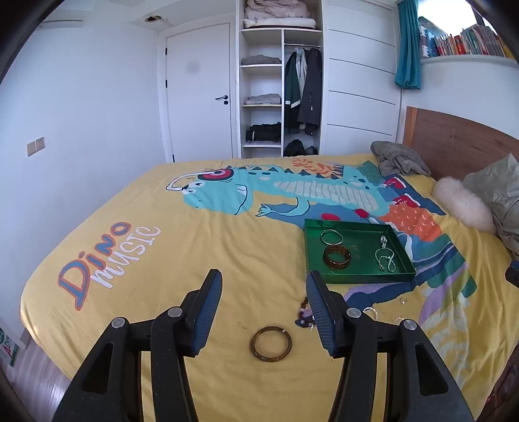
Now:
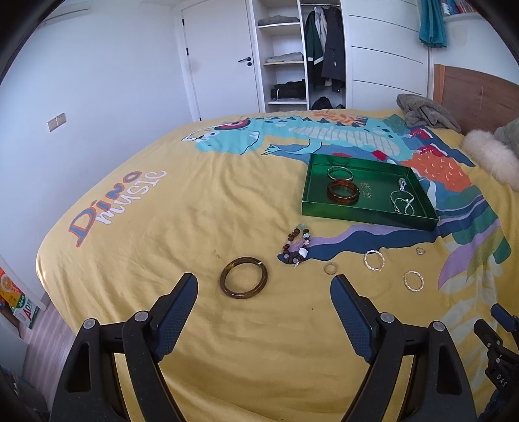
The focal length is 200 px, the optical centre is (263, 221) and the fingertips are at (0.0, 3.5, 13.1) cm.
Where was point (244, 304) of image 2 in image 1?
[277, 366]
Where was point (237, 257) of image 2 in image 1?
[261, 327]
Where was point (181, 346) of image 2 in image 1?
[232, 408]
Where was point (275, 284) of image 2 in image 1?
[299, 345]
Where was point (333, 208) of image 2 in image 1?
[333, 275]
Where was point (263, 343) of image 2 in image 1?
[302, 392]
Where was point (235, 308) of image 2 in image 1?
[271, 370]
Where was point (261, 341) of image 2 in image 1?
[300, 391]
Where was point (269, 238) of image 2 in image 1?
[284, 307]
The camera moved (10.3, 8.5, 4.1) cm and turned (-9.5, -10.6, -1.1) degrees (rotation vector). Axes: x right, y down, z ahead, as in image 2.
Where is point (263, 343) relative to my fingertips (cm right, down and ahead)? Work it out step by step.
Match in image 1: (302, 392)
Lens distortion: too large to triangulate
Depth by eye ≈ 22.5 cm
Right of the camera ≈ 0.0 cm
Down from the camera ≈ 15.9 cm
From the fingertips = (right, down, depth) - fingertips = (0.0, 15.9, 22.5) - (0.0, 3.5, 13.1) = (0.0, 12.4, 9.4) cm
Is that point where the fingertips would close? no
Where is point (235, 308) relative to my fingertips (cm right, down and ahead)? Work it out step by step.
Match in image 1: (271, 370)
Lens distortion: noticeable, but triangulation still works here
Corrected for the turn = (271, 370) rotated by (9.5, 10.6, 1.1) degrees = (304, 327)
Parallax in x = 304 - 235 = 69 px
Pixels from centre = 304 - 263 = 41 px
Depth = (focal length × move right - pixels from centre × move ahead) / parallax = (200 × 10.3 - 41 × 4.1) / 69 = (2060 - 168.1) / 69 = 1891.9 / 69 = 27.4 cm
Right of the camera ≈ -4.2 cm
Down from the camera ≈ 12.9 cm
From the fingertips = (right, down, depth) - fingertips = (-4.2, 12.9, 27.4) - (0.0, 3.5, 13.1) = (-4.2, 9.4, 14.3) cm
Is that point where the fingertips would close? no
